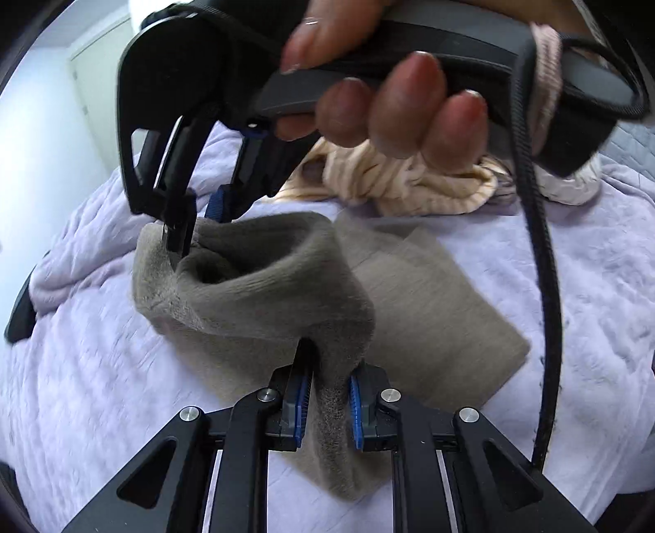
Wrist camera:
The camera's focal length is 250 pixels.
1. Estimate the distance that separates the surface at (x=158, y=356) and the surface at (x=177, y=364).
approximately 0.039 meters
2. closest to cam between the surface at (x=178, y=389) and the surface at (x=113, y=302)?
the surface at (x=178, y=389)
3. In this picture, how far from the camera is the surface at (x=158, y=356)?
approximately 0.269 meters
4. distance from the surface at (x=490, y=276) to the surface at (x=113, y=302)?
approximately 0.597 meters
5. The surface at (x=525, y=329) is how far from the surface at (x=509, y=214)?
approximately 0.212 meters
